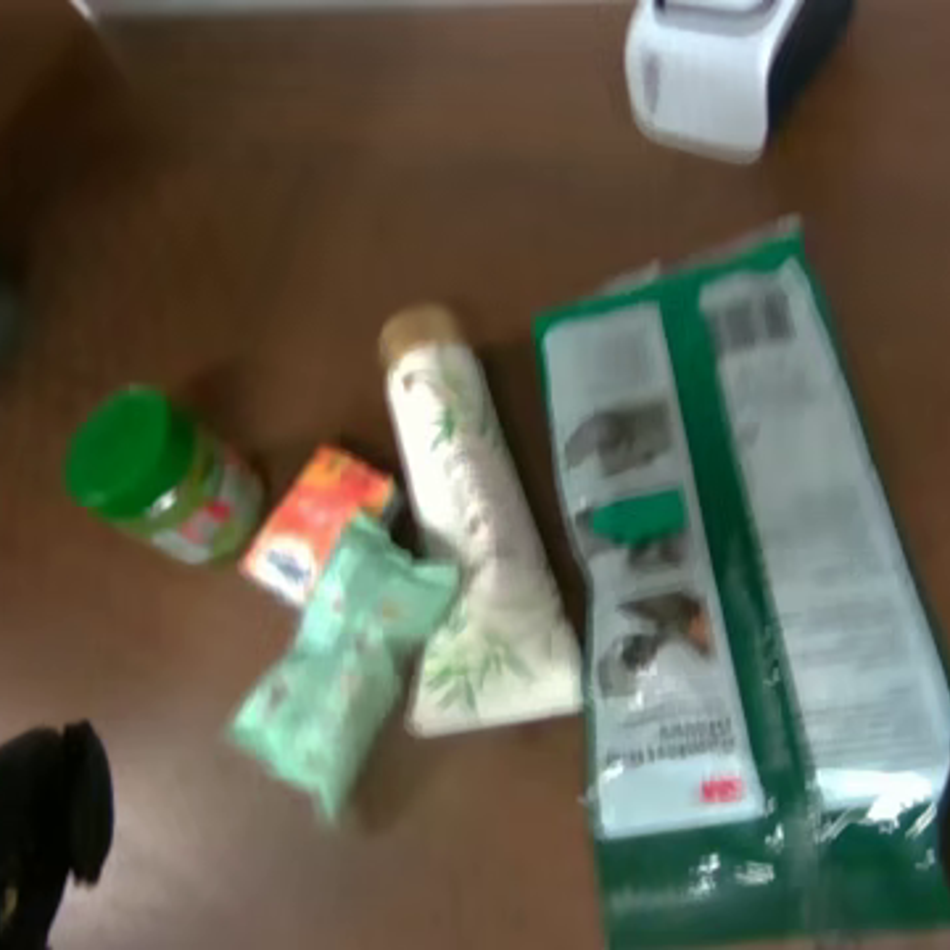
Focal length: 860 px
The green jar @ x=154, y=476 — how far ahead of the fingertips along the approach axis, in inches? approx. 12 in
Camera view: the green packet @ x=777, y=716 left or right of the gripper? right
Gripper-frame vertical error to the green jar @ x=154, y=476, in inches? 4 in down
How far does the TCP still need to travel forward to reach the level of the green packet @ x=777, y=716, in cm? approx. 17 cm
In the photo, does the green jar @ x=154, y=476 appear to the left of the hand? yes
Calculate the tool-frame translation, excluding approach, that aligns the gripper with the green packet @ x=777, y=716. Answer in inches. 4 in to the right, then 5 in down
